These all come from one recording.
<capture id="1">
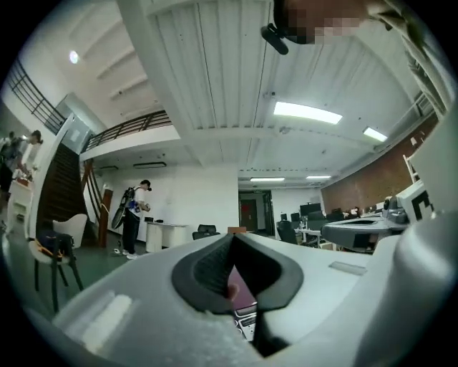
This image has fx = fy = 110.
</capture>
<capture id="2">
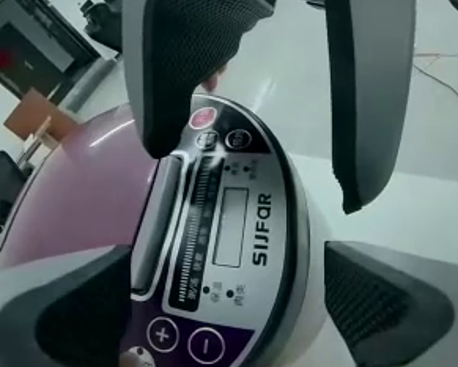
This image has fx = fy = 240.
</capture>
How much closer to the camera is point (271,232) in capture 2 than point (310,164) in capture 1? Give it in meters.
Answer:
3.14 meters
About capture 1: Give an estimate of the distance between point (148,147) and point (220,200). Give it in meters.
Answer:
~2.20 meters
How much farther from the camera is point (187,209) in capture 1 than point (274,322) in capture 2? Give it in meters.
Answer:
2.61 meters
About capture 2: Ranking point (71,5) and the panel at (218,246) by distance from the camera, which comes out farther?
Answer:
Point (71,5)
